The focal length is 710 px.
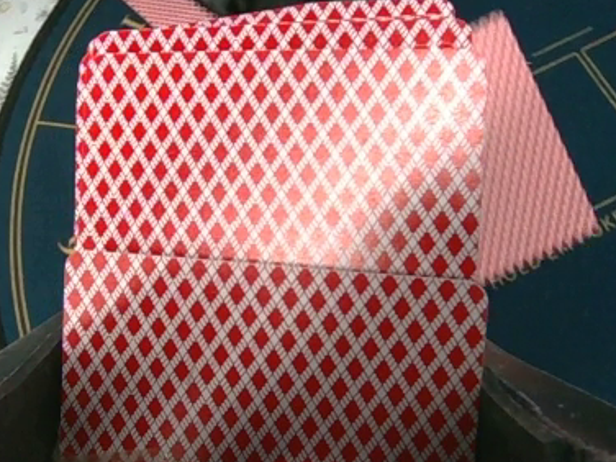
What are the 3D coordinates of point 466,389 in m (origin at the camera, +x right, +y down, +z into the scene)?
(0.022, 0.022, 0.101)

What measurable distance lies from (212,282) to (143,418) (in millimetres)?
23

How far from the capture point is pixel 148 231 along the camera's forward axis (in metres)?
0.11

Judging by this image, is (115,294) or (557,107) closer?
(115,294)

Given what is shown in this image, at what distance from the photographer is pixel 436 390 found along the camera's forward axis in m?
0.10

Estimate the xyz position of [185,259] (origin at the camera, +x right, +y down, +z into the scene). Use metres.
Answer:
(-0.019, 0.004, 0.107)

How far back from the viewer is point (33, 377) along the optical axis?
0.10 metres

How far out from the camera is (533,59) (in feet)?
1.43

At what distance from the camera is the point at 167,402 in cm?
10.6

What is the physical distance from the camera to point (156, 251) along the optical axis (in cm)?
10.8

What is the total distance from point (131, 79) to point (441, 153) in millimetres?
50

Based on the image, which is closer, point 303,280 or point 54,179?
point 303,280

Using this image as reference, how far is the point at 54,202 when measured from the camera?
0.42 meters

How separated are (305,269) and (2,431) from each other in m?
0.05

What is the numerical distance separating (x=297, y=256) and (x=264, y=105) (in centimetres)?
2.4

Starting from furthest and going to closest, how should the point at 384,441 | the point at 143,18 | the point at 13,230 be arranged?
the point at 143,18
the point at 13,230
the point at 384,441

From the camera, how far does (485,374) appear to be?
0.335 feet

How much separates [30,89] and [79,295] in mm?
380

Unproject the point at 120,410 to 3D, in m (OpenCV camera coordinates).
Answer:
(-0.029, 0.027, 0.106)

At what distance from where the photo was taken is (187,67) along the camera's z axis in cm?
11.1

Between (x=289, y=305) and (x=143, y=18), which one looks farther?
(x=143, y=18)

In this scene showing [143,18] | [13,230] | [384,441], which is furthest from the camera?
[143,18]

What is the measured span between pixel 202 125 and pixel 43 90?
37.6 cm
